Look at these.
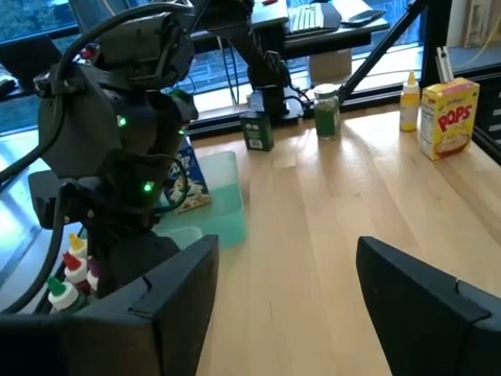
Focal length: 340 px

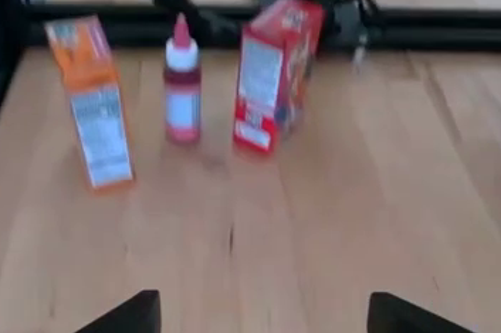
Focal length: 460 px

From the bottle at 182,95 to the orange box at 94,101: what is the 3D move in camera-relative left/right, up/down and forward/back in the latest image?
left 59mm; down 26mm; back 72mm

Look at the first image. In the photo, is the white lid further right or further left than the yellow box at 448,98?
left

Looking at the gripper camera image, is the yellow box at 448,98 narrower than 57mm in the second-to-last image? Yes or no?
no

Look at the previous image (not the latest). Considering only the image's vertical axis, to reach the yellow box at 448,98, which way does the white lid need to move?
up

